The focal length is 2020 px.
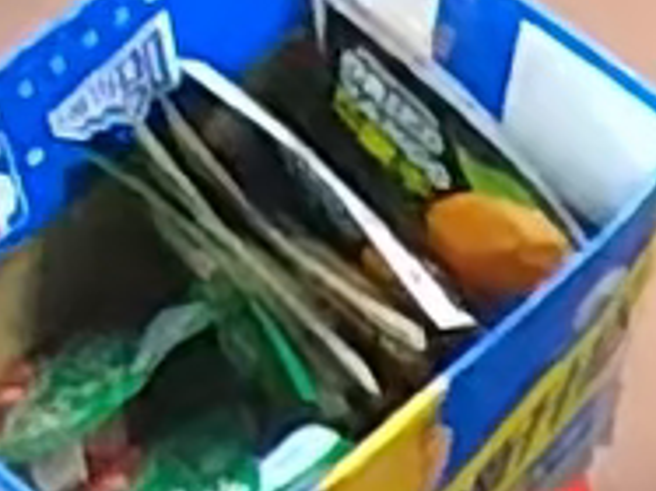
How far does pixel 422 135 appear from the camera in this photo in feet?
2.954

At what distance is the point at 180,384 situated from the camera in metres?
0.963

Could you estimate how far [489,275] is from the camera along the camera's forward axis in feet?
3.059

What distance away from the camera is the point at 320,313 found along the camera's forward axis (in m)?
0.889

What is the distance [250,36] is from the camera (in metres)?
0.949

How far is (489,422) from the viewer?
827 mm

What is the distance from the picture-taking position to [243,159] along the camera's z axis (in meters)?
0.924

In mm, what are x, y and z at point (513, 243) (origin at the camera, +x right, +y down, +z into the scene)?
(84, -1, 909)

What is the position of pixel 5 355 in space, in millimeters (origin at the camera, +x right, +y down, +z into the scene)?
(-153, 53, 964)

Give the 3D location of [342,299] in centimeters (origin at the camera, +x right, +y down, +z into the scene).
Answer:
(0.6, 2.4, 88.5)

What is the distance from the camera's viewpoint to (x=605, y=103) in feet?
2.815

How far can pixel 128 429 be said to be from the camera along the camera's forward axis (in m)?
0.949
